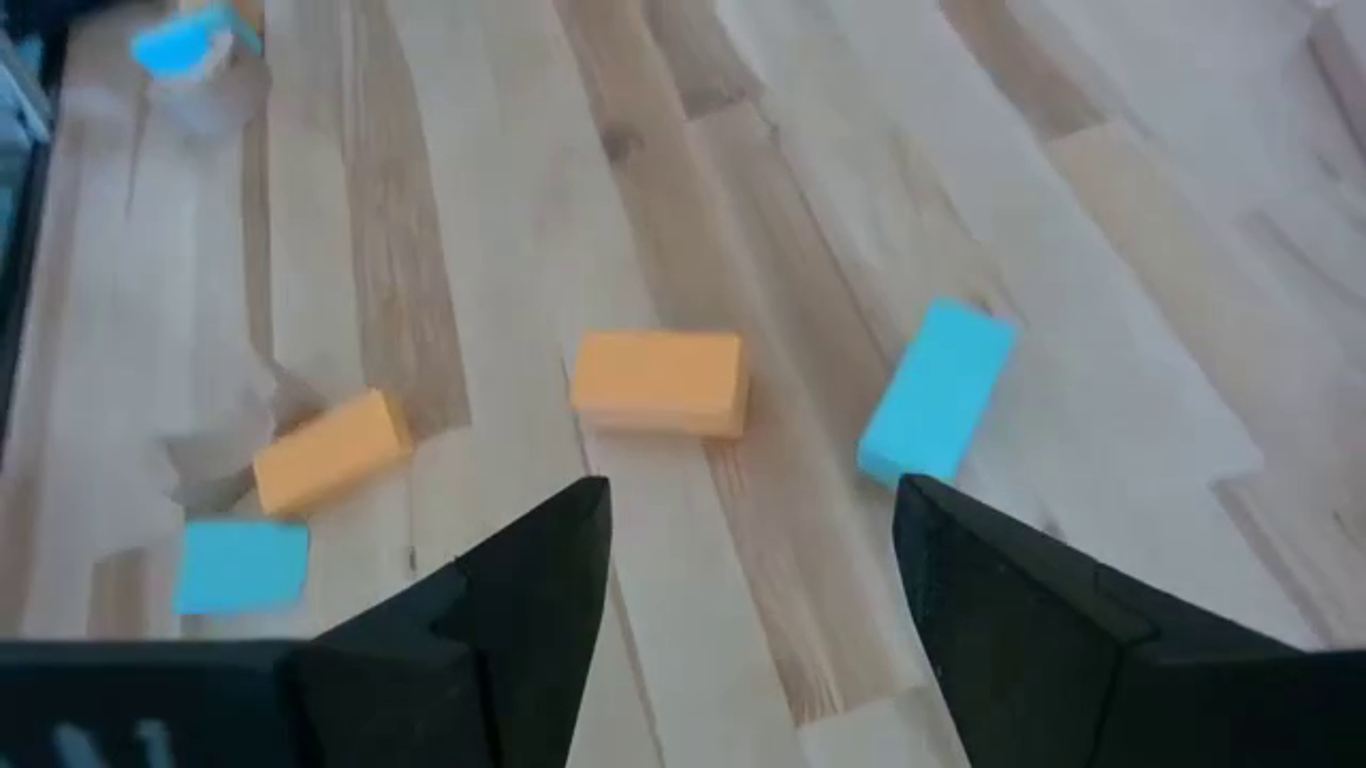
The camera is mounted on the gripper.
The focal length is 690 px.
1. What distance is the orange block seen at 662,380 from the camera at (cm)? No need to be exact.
25
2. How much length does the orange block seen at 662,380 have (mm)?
63
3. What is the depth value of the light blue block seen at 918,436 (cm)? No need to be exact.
22
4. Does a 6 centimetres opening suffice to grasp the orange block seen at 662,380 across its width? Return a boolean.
true
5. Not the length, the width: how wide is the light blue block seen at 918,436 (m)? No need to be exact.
0.03
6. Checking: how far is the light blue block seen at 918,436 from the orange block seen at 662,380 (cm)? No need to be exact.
9
